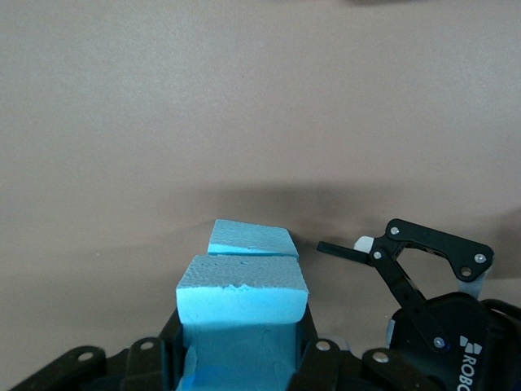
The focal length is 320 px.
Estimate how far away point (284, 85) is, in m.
0.238
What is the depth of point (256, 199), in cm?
25.5
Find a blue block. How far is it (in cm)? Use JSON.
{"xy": [234, 238], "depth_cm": 20.0}
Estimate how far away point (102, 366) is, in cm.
10.6
